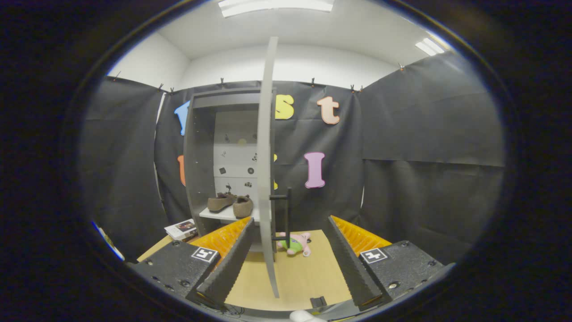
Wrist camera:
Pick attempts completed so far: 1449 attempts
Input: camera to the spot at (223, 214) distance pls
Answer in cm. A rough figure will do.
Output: 60
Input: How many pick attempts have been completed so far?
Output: 1449 attempts have been completed so far.
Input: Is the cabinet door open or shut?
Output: Open
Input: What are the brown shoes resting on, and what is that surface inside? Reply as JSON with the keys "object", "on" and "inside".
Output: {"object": "brown shoes", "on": "white shelf", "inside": "grey cabinet"}
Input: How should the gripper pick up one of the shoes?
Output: Grip it gently by the sides and lift clear of the shelf.
